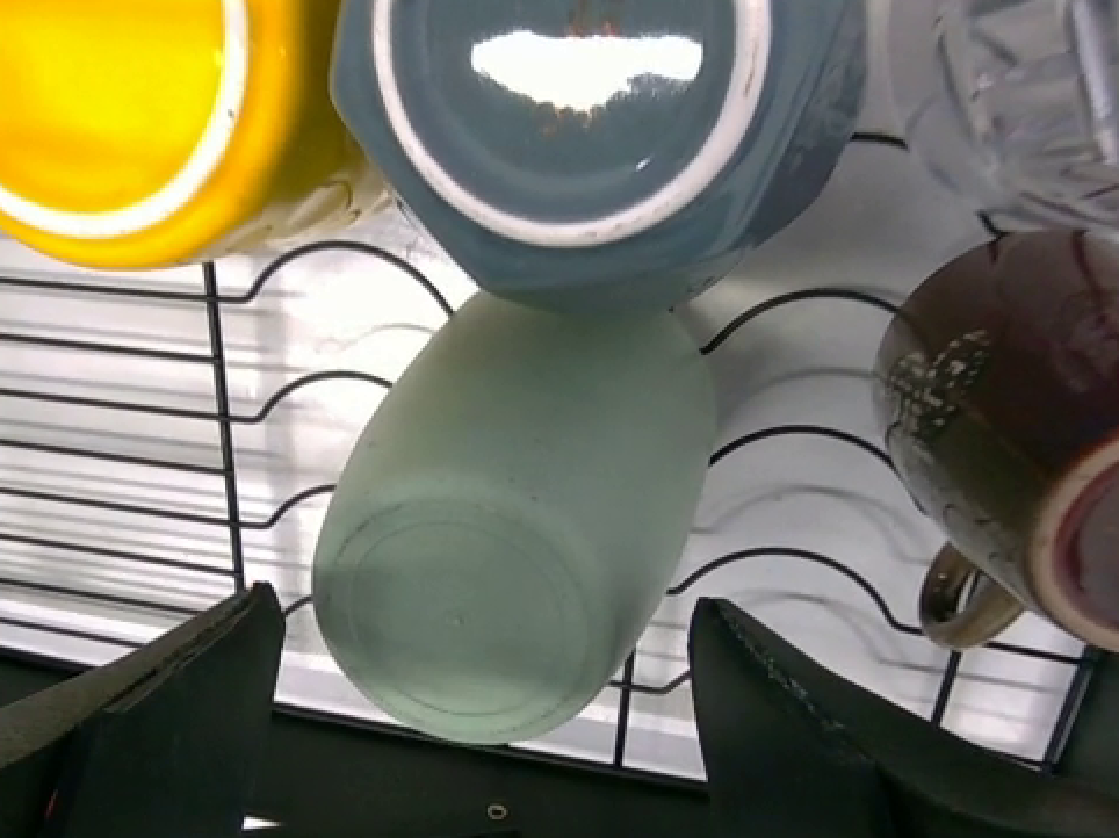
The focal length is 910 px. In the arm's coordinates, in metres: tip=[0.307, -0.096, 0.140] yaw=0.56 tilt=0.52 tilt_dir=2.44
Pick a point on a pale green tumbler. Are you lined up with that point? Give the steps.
Pale green tumbler: at (509, 521)
Going straight down, the gripper lands at: (482, 612)
Error right in the image ~ 0.005 m
Error up in the image ~ 0.018 m
Image right, in the arm's axes = (cos(yaw), sin(yaw)) = (cos(0.56), sin(0.56)) = (0.847, 0.531)
Image up, in the arm's axes = (-sin(yaw), cos(yaw)) = (-0.531, 0.847)
Move = error right * image right + error up * image up = 0.005 * (0.847, 0.531) + 0.018 * (-0.531, 0.847) = (-0.005, 0.018) m
New position = tip + move = (0.307, -0.096) + (-0.005, 0.018) = (0.302, -0.078) m
Length of the move = sqrt((-0.005)**2 + 0.018**2) = 0.019 m
Lined up (within 0.02 m)? 0.019 < 0.02, so yes
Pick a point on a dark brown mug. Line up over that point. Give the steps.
Dark brown mug: at (1071, 405)
Going straight down, the gripper lands at: (482, 612)
Error right in the image ~ 0.092 m
Error up in the image ~ 0.033 m
Image right, in the arm's axes = (cos(yaw), sin(yaw)) = (cos(0.56), sin(0.56)) = (0.847, 0.531)
Image up, in the arm's axes = (-sin(yaw), cos(yaw)) = (-0.531, 0.847)
Move = error right * image right + error up * image up = 0.092 * (0.847, 0.531) + 0.033 * (-0.531, 0.847) = (0.060, 0.077) m
New position = tip + move = (0.307, -0.096) + (0.060, 0.077) = (0.367, -0.019) m
Length of the move = sqrt(0.060**2 + 0.077**2) = 0.098 m
Lined up before the move (within 0.02 m)? 0.098 >= 0.02, so no
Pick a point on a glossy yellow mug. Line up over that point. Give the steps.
Glossy yellow mug: at (121, 103)
Going straight down, the gripper lands at: (482, 612)
Error right in the image ~ -0.063 m
Error up in the image ~ 0.078 m
Image right, in the arm's axes = (cos(yaw), sin(yaw)) = (cos(0.56), sin(0.56)) = (0.847, 0.531)
Image up, in the arm's axes = (-sin(yaw), cos(yaw)) = (-0.531, 0.847)
Move = error right * image right + error up * image up = -0.063 * (0.847, 0.531) + 0.078 * (-0.531, 0.847) = (-0.095, 0.033) m
New position = tip + move = (0.307, -0.096) + (-0.095, 0.033) = (0.212, -0.063) m
Length of the move = sqrt((-0.095)**2 + 0.033**2) = 0.101 m
Lined up before the move (within 0.02 m)? 0.101 >= 0.02, so no
